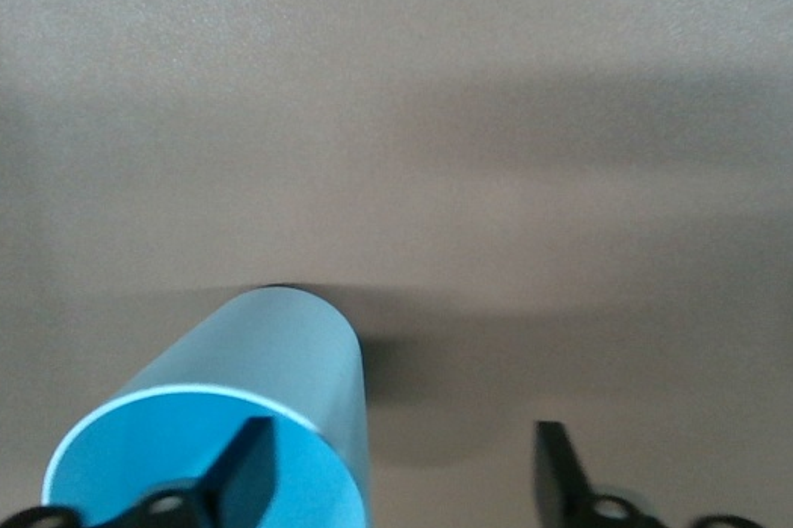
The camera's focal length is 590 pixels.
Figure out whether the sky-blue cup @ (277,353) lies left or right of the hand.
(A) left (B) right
A
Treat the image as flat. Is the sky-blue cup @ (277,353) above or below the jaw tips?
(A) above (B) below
A
